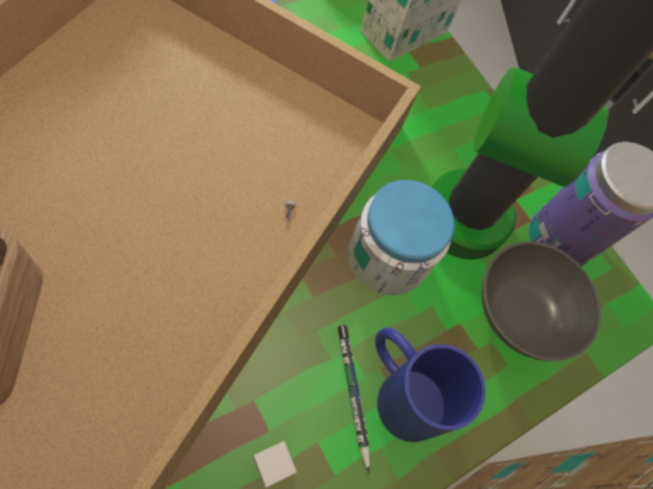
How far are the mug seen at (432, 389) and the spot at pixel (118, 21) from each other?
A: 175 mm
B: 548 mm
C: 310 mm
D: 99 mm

B

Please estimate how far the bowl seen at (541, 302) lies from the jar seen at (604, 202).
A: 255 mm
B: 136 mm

B

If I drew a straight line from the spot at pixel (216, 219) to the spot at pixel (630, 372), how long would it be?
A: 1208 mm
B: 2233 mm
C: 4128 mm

A

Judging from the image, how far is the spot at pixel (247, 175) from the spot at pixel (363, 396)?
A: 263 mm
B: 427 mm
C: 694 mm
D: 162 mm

A

